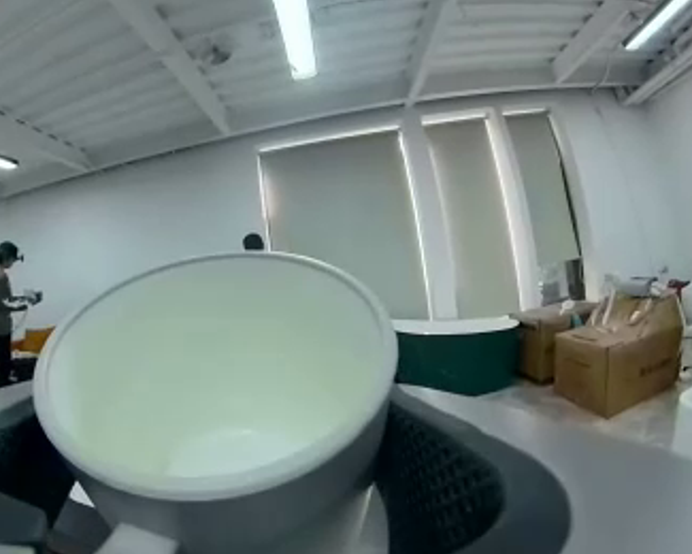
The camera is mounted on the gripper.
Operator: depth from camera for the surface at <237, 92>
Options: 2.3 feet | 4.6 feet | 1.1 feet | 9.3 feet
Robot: 9.3 feet
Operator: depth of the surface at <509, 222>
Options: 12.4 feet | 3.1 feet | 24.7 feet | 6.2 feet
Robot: 12.4 feet
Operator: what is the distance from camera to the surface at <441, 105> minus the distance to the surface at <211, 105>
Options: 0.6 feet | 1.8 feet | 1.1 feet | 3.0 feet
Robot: 3.0 feet
